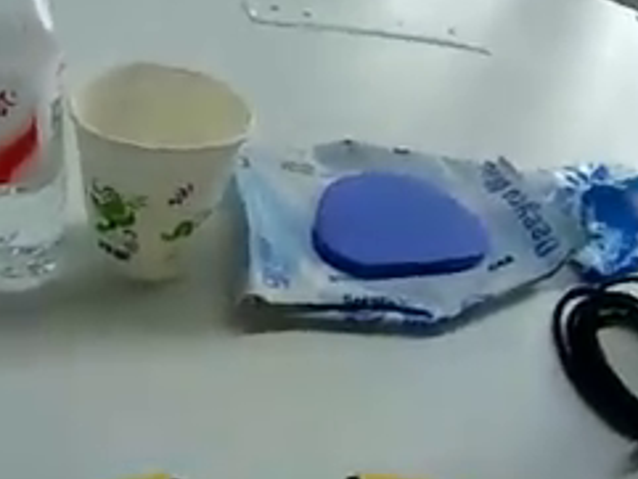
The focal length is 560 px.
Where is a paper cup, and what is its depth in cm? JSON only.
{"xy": [157, 162], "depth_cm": 20.1}
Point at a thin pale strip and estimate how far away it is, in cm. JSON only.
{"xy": [361, 30], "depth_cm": 54.4}
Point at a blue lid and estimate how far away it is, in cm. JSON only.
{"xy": [395, 228], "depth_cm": 29.9}
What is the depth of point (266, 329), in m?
0.248
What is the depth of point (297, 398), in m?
0.225
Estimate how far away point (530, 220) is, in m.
0.321
